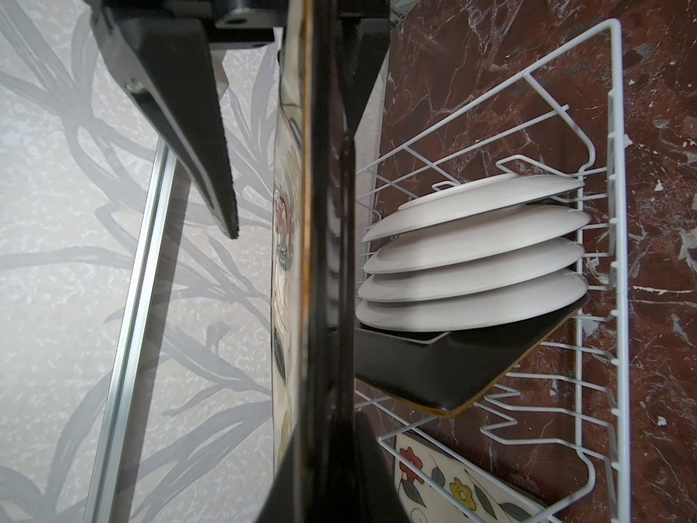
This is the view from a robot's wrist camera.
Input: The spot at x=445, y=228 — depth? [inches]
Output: approx. 8.7 inches
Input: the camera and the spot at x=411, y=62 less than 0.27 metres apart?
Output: no
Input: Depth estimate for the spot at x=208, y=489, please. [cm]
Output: approx. 48.0 centimetres
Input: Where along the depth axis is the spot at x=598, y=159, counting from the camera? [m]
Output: approx. 0.293 metres
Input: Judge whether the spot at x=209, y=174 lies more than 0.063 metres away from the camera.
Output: yes
